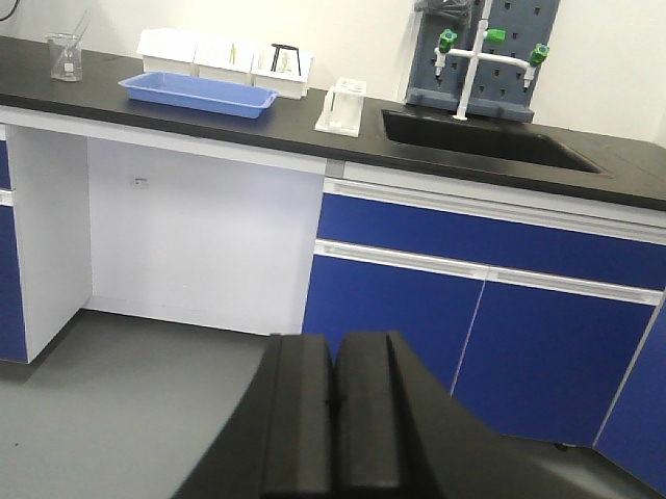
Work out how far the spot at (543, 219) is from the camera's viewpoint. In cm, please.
109.7 cm
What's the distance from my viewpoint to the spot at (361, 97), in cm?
113.6 cm
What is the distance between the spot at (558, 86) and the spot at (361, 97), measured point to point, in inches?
34.2 in
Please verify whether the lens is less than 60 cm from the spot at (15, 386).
No
